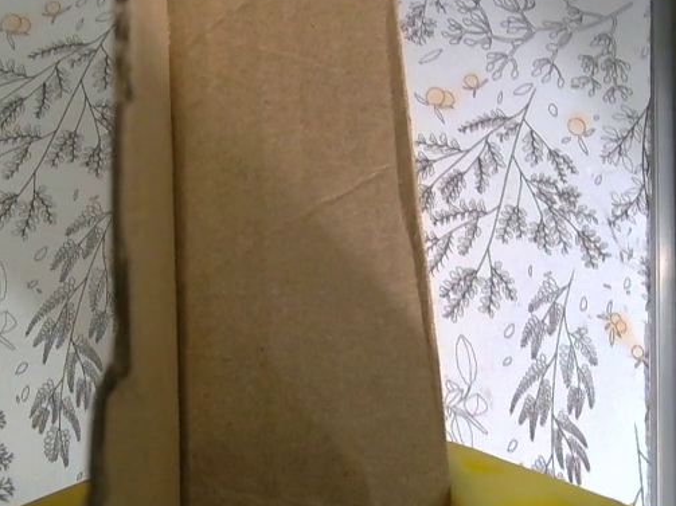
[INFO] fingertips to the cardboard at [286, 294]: 3.8cm
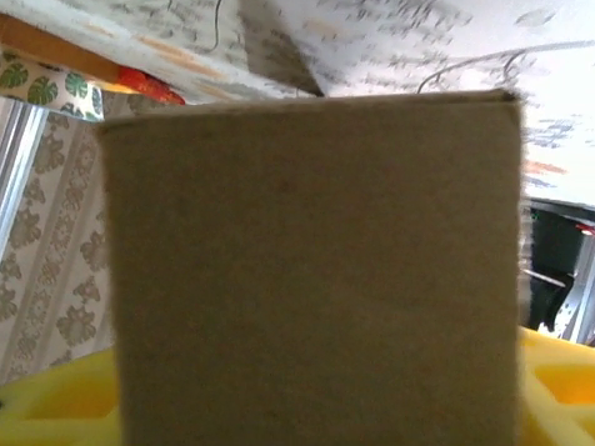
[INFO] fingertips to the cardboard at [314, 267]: 4.6cm
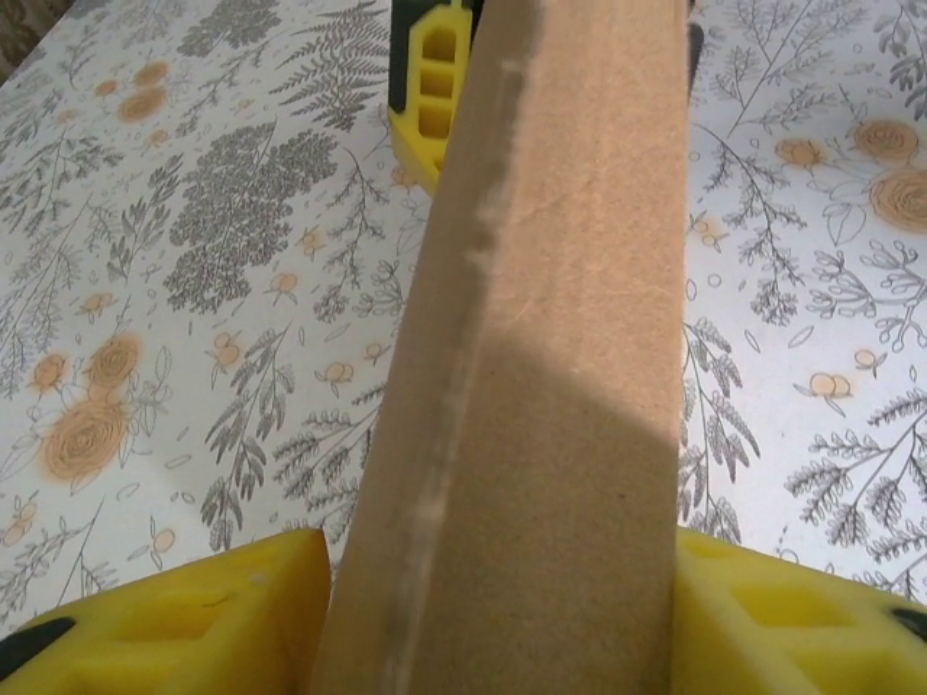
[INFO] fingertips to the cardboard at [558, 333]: 4.0cm
